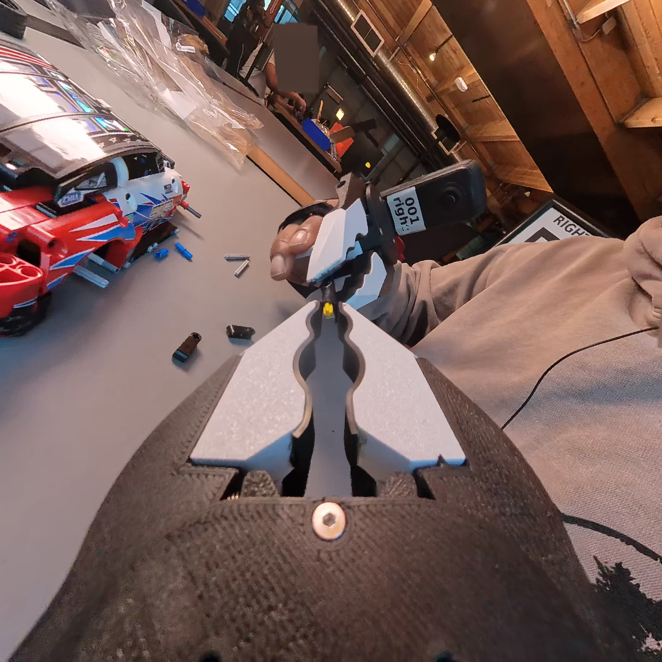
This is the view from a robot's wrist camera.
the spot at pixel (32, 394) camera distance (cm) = 12
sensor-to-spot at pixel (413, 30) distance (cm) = 480
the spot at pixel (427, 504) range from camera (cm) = 5
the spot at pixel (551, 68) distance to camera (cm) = 294
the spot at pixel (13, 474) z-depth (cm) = 10
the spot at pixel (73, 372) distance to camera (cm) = 13
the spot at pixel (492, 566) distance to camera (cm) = 4
